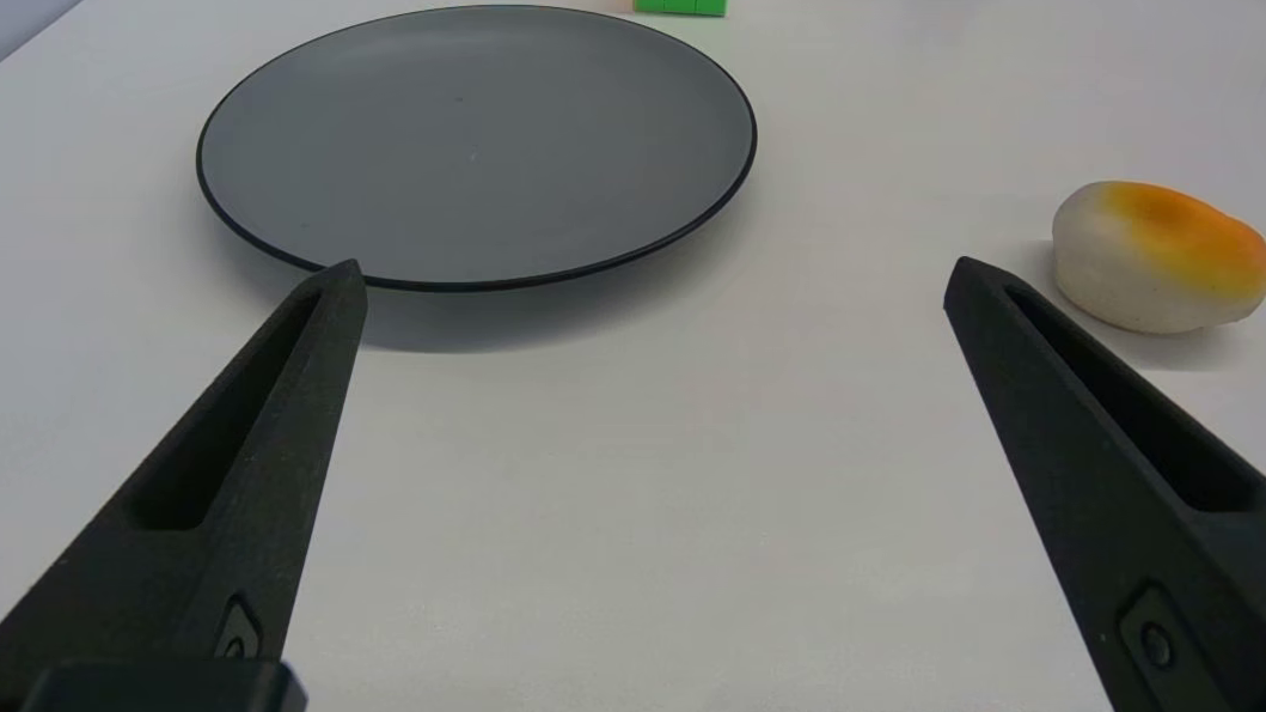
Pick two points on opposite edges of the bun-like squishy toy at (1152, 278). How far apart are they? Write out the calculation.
Real span ~ 5.0 cm
Edge pixels: (1135, 332), (1181, 192)
Span in pixels = sqrt((1181 - 1135)**2 + (332 - 192)**2) = 147 px
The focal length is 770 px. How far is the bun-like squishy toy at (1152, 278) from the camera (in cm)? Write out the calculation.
Depth = focal length * real span / span in pixels = 770 * 5.0 / 147 = 26.2 cm
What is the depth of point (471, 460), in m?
0.22
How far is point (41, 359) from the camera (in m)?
0.24
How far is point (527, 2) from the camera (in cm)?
47.1
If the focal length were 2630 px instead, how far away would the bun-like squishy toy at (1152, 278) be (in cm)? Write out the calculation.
Depth = focal length * real span / span in pixels = 2630 * 5.0 / 147 = 89.5 cm
